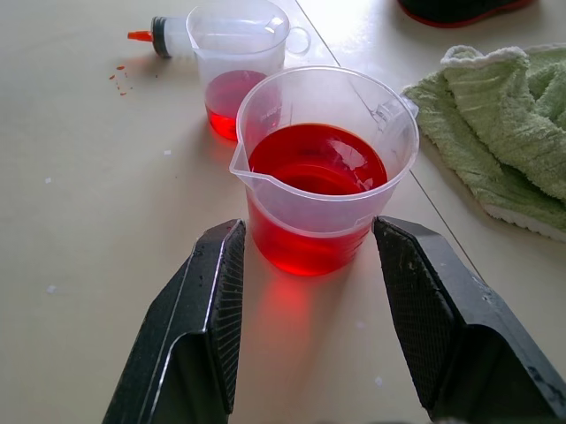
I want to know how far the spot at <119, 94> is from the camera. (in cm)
33.8

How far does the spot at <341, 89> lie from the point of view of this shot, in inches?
8.2

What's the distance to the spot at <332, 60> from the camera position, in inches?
15.0

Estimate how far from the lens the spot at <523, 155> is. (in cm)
26.5

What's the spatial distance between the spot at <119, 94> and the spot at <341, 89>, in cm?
23.3

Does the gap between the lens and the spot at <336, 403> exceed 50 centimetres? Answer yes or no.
No

